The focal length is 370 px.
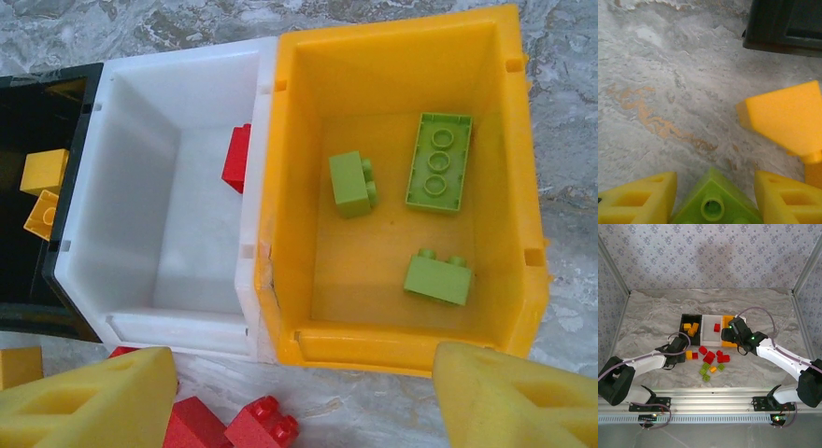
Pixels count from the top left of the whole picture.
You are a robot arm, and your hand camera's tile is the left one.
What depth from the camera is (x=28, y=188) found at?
11.26 inches

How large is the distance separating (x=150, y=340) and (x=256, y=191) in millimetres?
121

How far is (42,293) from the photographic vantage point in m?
0.298

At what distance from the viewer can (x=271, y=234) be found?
0.172 meters

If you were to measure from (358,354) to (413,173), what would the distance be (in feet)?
0.380

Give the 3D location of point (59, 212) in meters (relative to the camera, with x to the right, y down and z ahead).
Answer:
(-0.143, -0.007, 0.214)

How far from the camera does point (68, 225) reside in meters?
0.209

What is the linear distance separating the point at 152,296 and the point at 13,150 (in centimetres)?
16.5

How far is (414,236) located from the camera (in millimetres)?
229

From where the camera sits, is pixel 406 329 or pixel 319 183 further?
pixel 319 183

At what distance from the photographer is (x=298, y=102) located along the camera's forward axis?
0.204 meters

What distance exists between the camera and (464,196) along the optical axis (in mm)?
226

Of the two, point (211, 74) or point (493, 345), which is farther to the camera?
point (211, 74)

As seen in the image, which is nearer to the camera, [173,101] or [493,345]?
[493,345]

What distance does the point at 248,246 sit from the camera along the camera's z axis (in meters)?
0.176

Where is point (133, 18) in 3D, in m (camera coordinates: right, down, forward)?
(-0.165, -0.204, 0.357)

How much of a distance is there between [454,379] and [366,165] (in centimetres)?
15.5
